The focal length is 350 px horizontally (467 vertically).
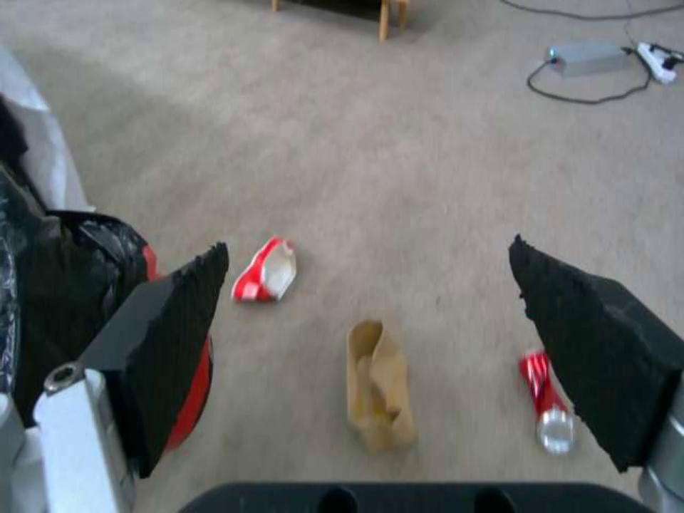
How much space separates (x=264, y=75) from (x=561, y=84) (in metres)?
1.147

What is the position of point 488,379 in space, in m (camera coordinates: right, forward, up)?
(0.264, 0.628, -0.170)

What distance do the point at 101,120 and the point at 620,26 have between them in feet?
7.280

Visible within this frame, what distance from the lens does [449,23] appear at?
170.8 centimetres

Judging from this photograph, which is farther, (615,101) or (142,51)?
(142,51)

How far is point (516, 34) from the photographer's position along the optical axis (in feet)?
5.234

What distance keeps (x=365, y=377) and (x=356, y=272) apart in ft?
0.768

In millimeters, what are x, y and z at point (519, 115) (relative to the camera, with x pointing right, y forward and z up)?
(596, 1167, 352)

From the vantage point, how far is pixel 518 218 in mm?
873

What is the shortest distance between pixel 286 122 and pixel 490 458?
3.199 ft

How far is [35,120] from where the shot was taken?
2.510ft

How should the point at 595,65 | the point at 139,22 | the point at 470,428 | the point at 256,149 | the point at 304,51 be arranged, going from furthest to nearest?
the point at 139,22 > the point at 304,51 > the point at 595,65 > the point at 256,149 > the point at 470,428

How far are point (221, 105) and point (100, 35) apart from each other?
3.527ft

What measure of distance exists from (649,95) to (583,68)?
0.223 metres

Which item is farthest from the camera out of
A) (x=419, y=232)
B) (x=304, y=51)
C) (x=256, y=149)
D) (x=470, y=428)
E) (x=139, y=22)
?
(x=139, y=22)

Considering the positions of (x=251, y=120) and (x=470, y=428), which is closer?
(x=470, y=428)

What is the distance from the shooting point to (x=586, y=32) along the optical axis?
1.570 m

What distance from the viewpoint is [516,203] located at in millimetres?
906

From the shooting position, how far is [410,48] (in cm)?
154.7

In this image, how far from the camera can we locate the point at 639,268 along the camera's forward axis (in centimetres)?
76.2

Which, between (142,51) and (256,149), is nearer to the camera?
(256,149)

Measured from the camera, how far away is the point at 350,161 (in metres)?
1.052

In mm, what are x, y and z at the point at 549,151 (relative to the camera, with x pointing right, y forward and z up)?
(620, 1037, 232)
